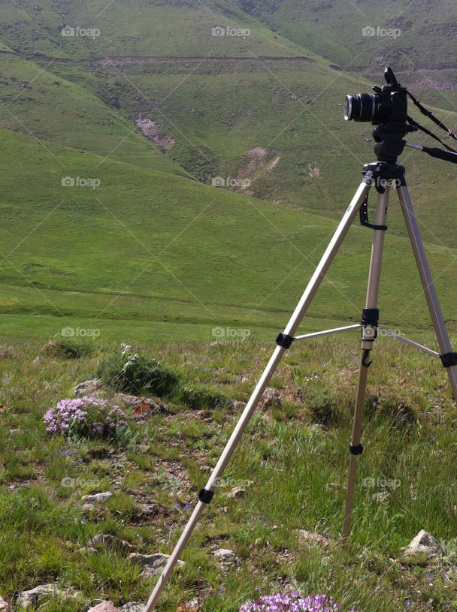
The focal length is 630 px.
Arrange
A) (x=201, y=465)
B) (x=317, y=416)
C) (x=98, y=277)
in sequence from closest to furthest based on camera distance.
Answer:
(x=201, y=465) → (x=317, y=416) → (x=98, y=277)

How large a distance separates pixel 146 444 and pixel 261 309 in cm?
6204

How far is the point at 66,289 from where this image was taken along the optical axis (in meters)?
66.4

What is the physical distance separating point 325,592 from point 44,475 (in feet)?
10.6

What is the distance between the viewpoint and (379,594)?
14.1 ft

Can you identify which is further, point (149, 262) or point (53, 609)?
point (149, 262)

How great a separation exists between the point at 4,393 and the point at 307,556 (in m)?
5.18

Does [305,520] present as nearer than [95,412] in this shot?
Yes

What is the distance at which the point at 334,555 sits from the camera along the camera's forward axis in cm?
486

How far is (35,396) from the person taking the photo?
27.4 feet

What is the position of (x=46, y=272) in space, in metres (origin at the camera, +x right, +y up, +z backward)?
(-20.50, 3.81, -70.48)

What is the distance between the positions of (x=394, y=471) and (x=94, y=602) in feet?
12.2

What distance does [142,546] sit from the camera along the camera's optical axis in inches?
199

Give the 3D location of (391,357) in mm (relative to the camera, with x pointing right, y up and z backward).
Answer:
(2940, -923, -11474)

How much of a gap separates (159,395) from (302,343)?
20.0 feet

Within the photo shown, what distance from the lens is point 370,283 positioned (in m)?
4.72

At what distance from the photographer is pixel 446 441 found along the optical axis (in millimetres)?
7592

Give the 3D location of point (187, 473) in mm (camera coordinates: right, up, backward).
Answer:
(-438, -1785, -6744)

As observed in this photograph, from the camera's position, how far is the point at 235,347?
1297cm

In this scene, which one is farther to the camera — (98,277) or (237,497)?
(98,277)

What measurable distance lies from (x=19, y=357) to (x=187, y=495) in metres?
6.77

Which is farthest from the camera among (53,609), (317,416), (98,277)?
(98,277)

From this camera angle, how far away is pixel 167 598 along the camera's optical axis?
4.23 metres
